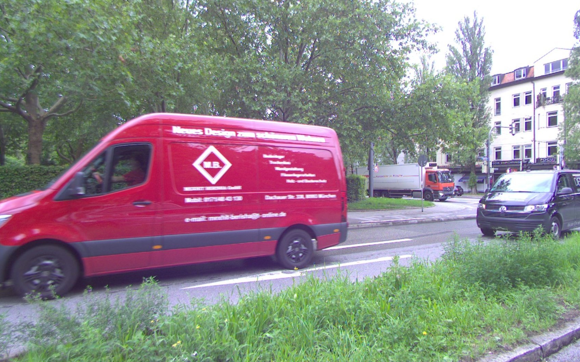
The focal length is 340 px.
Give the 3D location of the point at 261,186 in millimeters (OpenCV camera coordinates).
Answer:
(-481, 92, 5697)

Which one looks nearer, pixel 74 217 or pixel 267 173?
pixel 74 217

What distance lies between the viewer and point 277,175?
585cm

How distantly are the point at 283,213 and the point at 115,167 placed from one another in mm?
2684

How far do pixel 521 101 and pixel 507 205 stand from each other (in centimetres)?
5765

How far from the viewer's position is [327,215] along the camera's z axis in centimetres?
623

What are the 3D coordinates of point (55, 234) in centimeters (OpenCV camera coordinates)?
(-300, 66, 431)

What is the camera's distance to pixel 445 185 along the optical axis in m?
32.3

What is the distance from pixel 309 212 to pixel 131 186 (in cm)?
294

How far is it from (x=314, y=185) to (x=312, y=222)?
68 centimetres

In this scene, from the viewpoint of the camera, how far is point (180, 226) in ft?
16.5

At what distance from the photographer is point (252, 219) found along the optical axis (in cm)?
558

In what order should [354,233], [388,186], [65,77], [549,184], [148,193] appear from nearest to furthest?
[148,193]
[354,233]
[65,77]
[549,184]
[388,186]

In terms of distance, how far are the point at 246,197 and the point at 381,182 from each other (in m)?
33.7

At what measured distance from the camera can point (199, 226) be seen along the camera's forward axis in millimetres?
5173

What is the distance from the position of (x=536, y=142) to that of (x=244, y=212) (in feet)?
202

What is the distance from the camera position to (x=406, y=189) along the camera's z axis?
116 ft

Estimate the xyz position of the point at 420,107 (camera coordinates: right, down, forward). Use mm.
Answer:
(6382, -3470, 16613)

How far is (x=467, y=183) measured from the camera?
56.9 m

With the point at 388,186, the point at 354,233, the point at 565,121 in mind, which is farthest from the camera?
the point at 565,121

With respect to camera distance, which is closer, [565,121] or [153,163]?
[153,163]

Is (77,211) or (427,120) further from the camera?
(427,120)

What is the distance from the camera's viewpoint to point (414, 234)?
1016 cm
